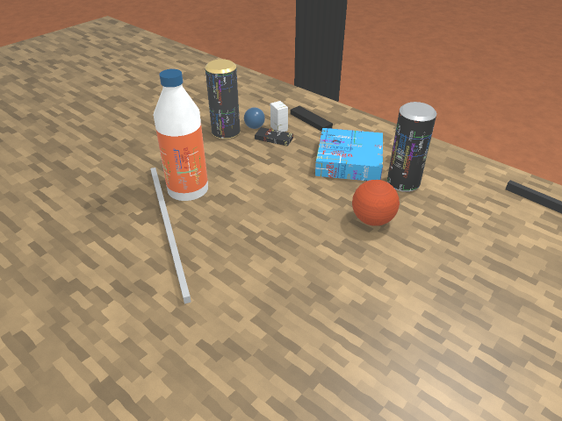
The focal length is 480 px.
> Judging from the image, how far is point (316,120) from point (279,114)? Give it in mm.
82 millimetres
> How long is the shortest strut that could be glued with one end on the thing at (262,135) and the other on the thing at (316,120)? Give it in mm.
57 millimetres
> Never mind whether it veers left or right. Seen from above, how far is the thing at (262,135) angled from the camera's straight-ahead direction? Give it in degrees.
69°
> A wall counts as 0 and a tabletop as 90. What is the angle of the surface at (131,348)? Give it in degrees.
90°
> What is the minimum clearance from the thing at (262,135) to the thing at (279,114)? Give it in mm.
5 millimetres
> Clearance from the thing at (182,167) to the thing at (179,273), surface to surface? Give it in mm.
9 millimetres
